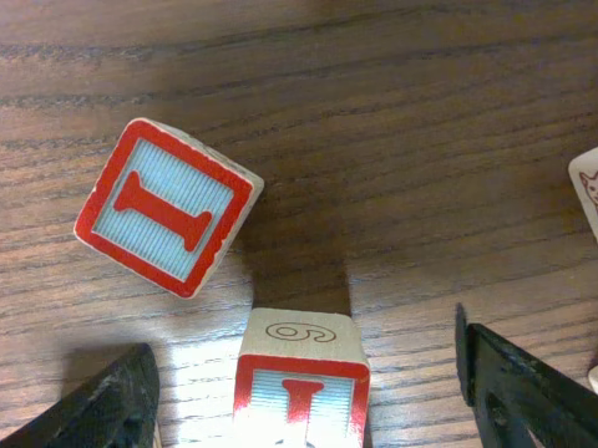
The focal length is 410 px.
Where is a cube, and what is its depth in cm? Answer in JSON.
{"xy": [172, 198], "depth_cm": 8.5}
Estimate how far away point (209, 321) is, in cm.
11.9
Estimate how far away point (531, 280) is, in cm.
11.9
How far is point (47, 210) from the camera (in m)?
0.114
